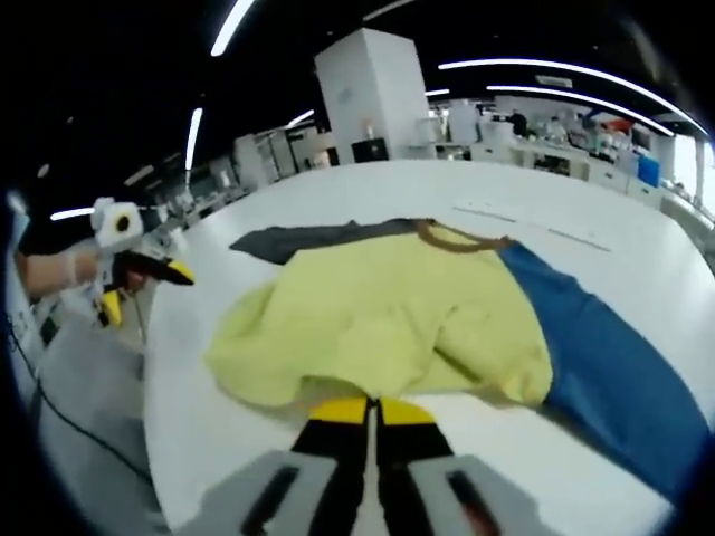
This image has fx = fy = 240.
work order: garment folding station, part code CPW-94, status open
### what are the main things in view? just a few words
a shirt, a table, grippers, ceiling lights, cluttered counters

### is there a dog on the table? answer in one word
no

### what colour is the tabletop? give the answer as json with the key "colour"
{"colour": "white"}

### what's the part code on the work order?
the part code is CPW-94.

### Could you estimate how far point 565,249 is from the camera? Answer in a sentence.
The distance from the camera to point 565,249 comes out to 0.239 m.

